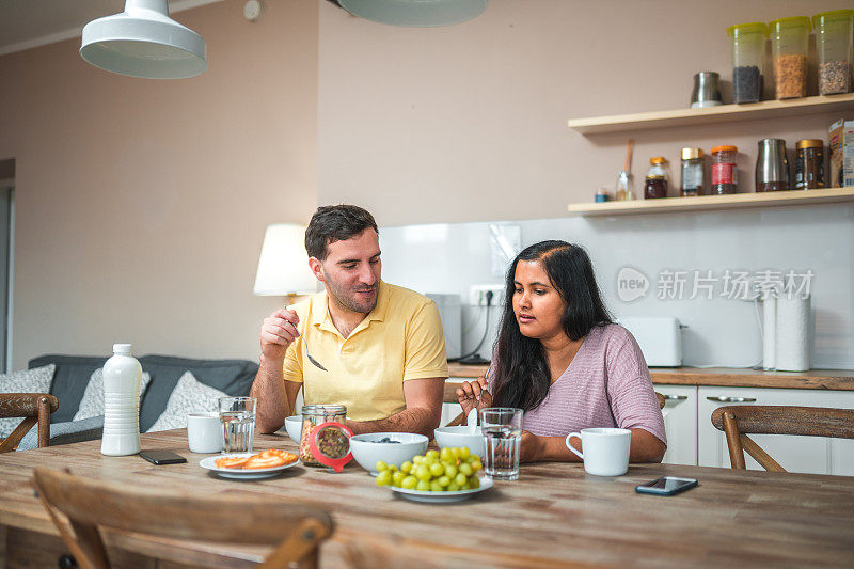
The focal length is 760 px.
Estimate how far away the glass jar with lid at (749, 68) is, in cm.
304.5
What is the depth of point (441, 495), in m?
1.150
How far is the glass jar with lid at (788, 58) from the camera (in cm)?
296.5
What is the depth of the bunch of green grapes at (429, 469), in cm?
116.8
